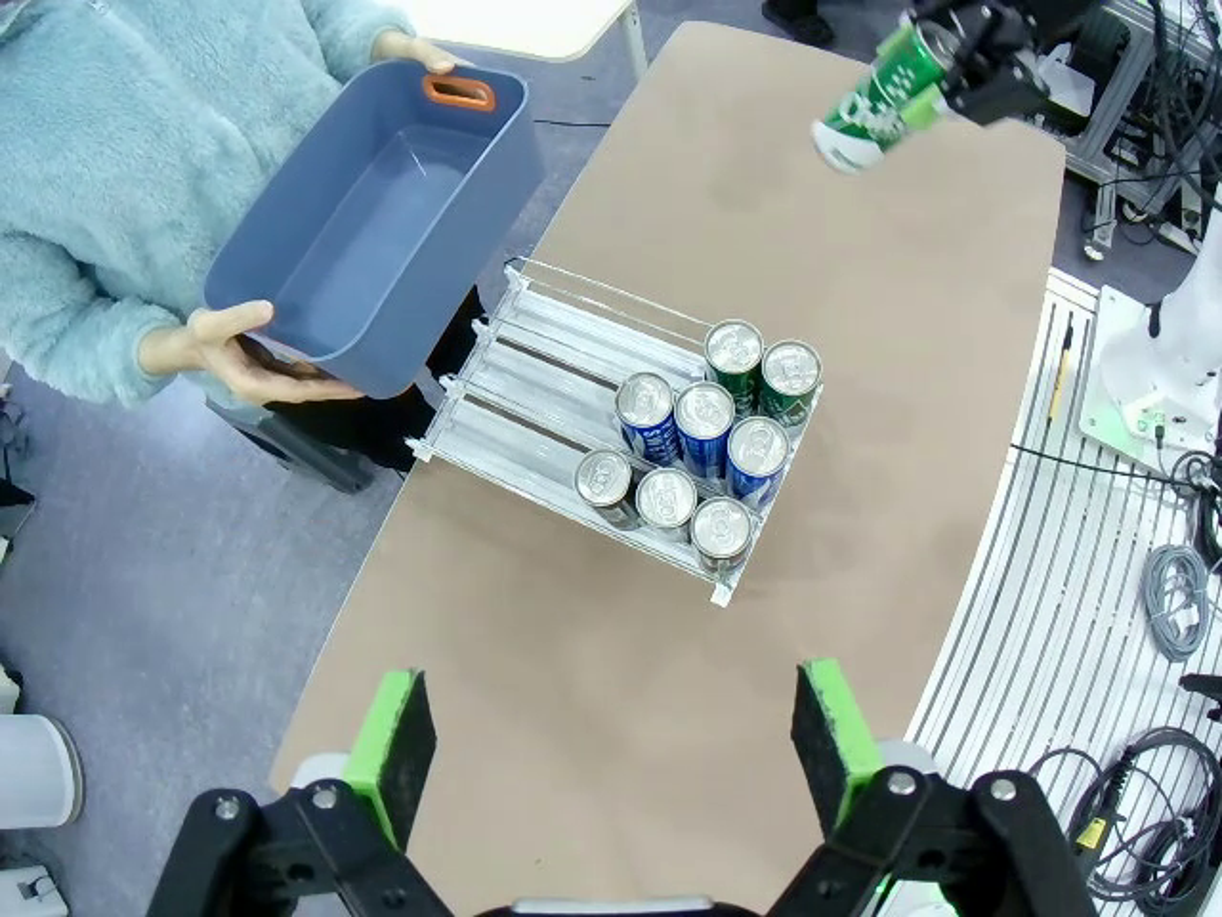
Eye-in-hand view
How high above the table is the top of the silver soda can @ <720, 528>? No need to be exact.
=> Approximately 125 mm
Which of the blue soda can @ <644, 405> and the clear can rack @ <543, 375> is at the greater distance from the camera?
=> The clear can rack
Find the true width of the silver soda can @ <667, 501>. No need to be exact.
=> Approximately 48 mm
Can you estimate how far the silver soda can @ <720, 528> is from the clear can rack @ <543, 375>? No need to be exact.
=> Approximately 296 mm
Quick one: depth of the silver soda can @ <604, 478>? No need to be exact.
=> Approximately 587 mm
